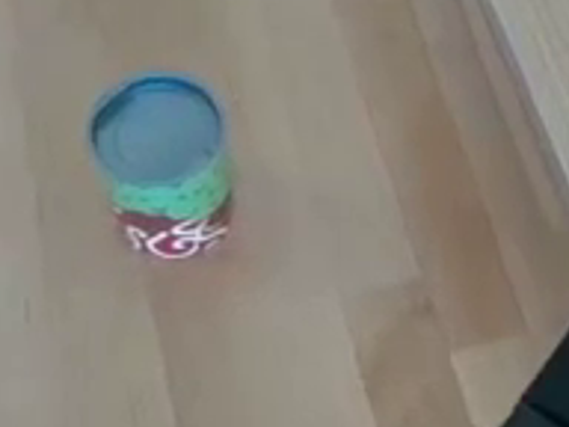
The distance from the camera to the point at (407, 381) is 20.1 inches.
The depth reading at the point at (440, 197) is 22.0 inches.
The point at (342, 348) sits 20.5 inches from the camera.
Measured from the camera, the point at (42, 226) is 22.0 inches away.
